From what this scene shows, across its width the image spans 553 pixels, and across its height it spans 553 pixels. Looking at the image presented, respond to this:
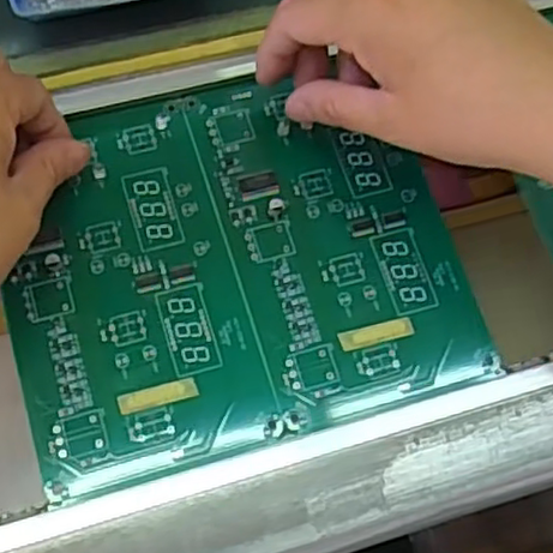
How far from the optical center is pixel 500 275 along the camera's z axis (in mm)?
484

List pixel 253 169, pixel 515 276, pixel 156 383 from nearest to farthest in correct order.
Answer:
1. pixel 156 383
2. pixel 253 169
3. pixel 515 276

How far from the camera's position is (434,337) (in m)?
0.362

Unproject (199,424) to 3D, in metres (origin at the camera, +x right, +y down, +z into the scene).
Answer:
(-0.032, 0.062, 0.335)

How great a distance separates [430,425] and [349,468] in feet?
0.132

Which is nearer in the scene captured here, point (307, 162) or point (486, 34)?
point (486, 34)

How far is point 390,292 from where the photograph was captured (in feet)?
1.207

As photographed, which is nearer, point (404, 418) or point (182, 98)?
point (404, 418)

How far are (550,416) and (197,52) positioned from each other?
0.774 ft

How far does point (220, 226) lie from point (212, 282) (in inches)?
1.11

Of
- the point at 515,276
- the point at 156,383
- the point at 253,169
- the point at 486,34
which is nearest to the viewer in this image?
the point at 486,34

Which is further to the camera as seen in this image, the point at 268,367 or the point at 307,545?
the point at 268,367

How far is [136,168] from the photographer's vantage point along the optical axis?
0.374 meters

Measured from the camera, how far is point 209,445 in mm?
332

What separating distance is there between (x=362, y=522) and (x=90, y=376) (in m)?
0.127

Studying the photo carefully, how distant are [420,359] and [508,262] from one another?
0.150m

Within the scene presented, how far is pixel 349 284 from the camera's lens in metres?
0.366

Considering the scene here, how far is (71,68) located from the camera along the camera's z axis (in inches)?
14.85

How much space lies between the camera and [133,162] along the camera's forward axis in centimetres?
37.5

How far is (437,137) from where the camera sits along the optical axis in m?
0.320

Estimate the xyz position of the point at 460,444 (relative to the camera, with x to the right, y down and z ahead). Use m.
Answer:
(0.076, 0.070, 0.335)

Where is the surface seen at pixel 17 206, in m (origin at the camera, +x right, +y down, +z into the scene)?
(-0.099, -0.027, 0.300)

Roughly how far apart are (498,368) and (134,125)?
0.669ft
